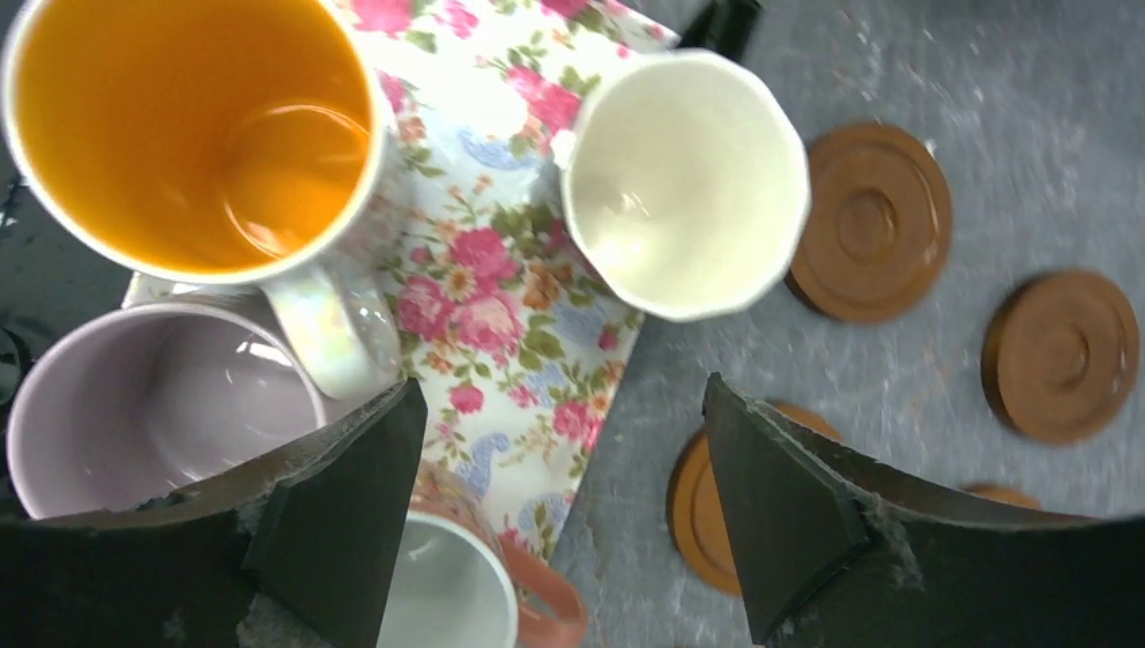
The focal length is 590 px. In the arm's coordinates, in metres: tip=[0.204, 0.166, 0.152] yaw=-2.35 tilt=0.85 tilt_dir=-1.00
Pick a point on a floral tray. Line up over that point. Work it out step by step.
Floral tray: at (519, 330)
Where the gripper would land: (498, 341)
Error right in the image ≈ 0.010 m
Error up in the image ≈ 0.006 m
Image right, in the arm's axes = (cos(yaw), sin(yaw)) = (cos(-2.35), sin(-2.35)) = (-0.703, -0.711)
Image up, in the arm's axes = (-sin(yaw), cos(yaw)) = (0.711, -0.703)
Move = error right × image right + error up × image up = 0.010 × (-0.703, -0.711) + 0.006 × (0.711, -0.703) = (-0.003, -0.011) m
New position = tip + move = (0.204, 0.166) + (-0.003, -0.011) = (0.201, 0.155) m
Distance to move = √((-0.003)² + (-0.011)²) = 0.011 m
Lined up already (within 0.02 m)? 0.011 < 0.02, so yes
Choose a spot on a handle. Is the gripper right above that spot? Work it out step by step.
Handle: at (554, 593)
Where the gripper would land: (498, 341)
Error right in the image ≈ 0.018 m
Error up in the image ≈ -0.105 m
Image right, in the arm's axes = (cos(yaw), sin(yaw)) = (cos(-2.35), sin(-2.35)) = (-0.703, -0.711)
Image up, in the arm's axes = (-sin(yaw), cos(yaw)) = (0.711, -0.703)
Move = error right × image right + error up × image up = 0.018 × (-0.703, -0.711) + (-0.105) × (0.711, -0.703) = (-0.087, 0.061) m
New position = tip + move = (0.204, 0.166) + (-0.087, 0.061) = (0.117, 0.227) m
Distance to move = √((-0.087)² + 0.061²) = 0.106 m
Lined up (within 0.02 m)? 0.106 ≥ 0.02, so no
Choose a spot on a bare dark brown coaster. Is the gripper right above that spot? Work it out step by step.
Bare dark brown coaster: at (872, 250)
Where the gripper would land: (498, 341)
Error right in the image ≈ 0.207 m
Error up in the image ≈ 0.048 m
Image right, in the arm's axes = (cos(yaw), sin(yaw)) = (cos(-2.35), sin(-2.35)) = (-0.703, -0.711)
Image up, in the arm's axes = (-sin(yaw), cos(yaw)) = (0.711, -0.703)
Move = error right × image right + error up × image up = 0.207 × (-0.703, -0.711) + 0.048 × (0.711, -0.703) = (-0.111, -0.181) m
New position = tip + move = (0.204, 0.166) + (-0.111, -0.181) = (0.093, -0.015) m
Distance to move = √((-0.111)² + (-0.181)²) = 0.212 m
Lined up (within 0.02 m)? 0.212 ≥ 0.02, so no
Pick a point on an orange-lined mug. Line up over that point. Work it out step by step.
Orange-lined mug: at (200, 115)
Where the gripper would land: (498, 341)
Error right in the image ≈ -0.114 m
Error up in the image ≈ 0.090 m
Image right, in the arm's axes = (cos(yaw), sin(yaw)) = (cos(-2.35), sin(-2.35)) = (-0.703, -0.711)
Image up, in the arm's axes = (-sin(yaw), cos(yaw)) = (0.711, -0.703)
Move = error right × image right + error up × image up = -0.114 × (-0.703, -0.711) + 0.090 × (0.711, -0.703) = (0.144, 0.018) m
New position = tip + move = (0.204, 0.166) + (0.144, 0.018) = (0.348, 0.184) m
Distance to move = √(0.144² + 0.018²) = 0.145 m
Lined up already (within 0.02 m)? 0.145 ≥ 0.02, so no
